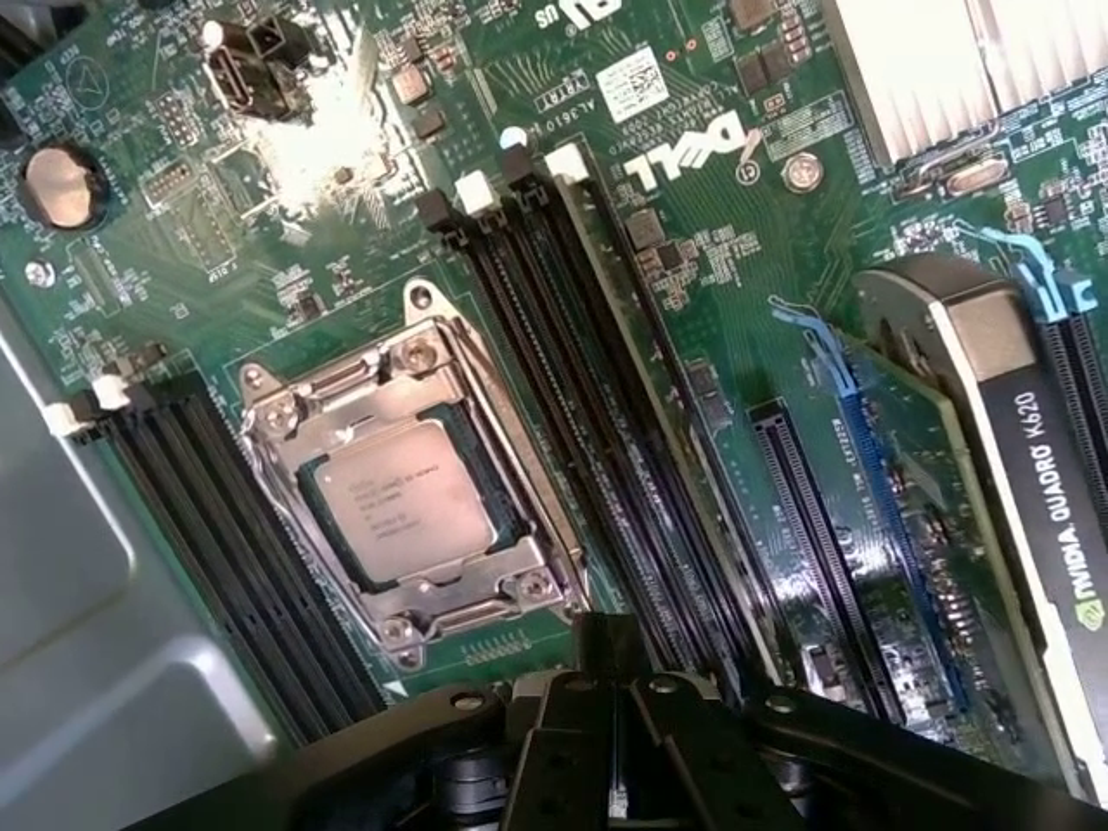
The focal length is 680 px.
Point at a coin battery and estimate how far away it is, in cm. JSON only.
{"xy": [56, 189], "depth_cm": 17.8}
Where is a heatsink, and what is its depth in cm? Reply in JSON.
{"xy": [970, 78], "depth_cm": 12.8}
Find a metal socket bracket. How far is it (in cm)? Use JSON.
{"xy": [288, 407], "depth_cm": 18.4}
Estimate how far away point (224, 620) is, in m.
0.214
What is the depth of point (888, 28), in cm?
12.8
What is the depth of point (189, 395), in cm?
18.9
